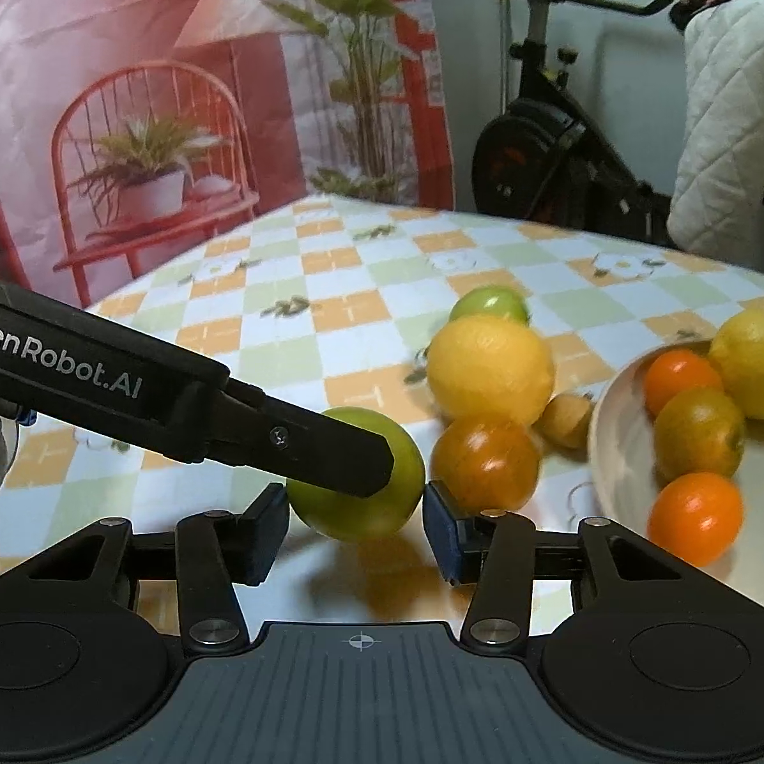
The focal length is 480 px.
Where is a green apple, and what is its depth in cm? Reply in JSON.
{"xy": [499, 301], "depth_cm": 25.1}
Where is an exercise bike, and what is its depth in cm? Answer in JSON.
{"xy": [545, 162], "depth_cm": 108.5}
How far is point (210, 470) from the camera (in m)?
0.238
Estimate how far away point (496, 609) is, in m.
0.063
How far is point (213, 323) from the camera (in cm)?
37.4
